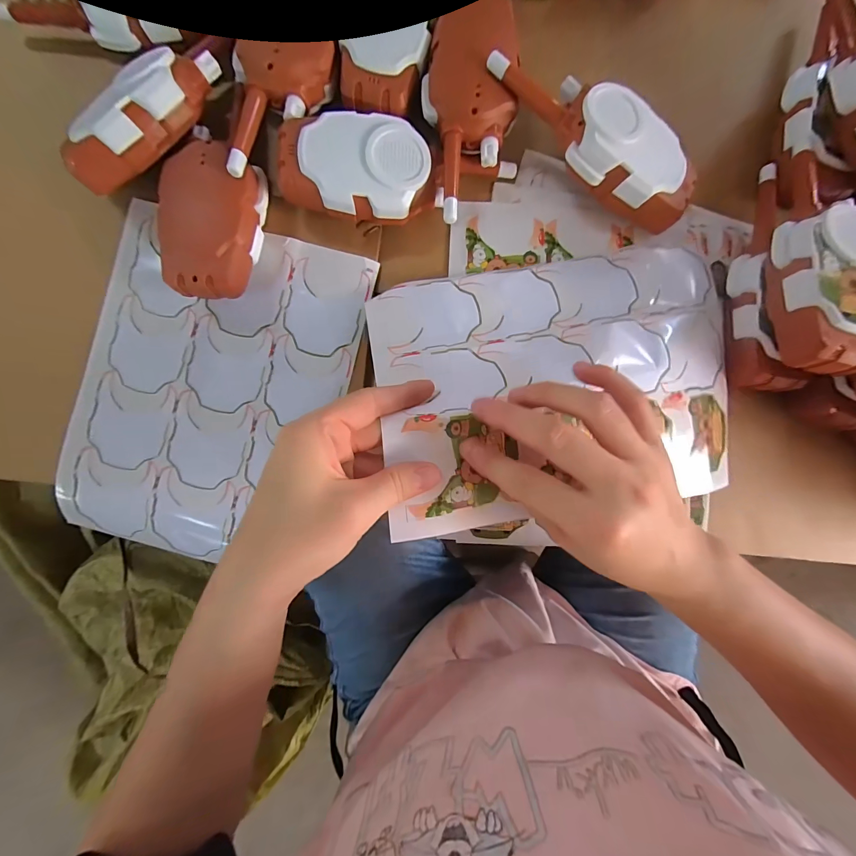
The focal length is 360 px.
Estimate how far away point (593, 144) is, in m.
0.241
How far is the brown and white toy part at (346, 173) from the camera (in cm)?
26.2
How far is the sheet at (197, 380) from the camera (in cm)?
28.1
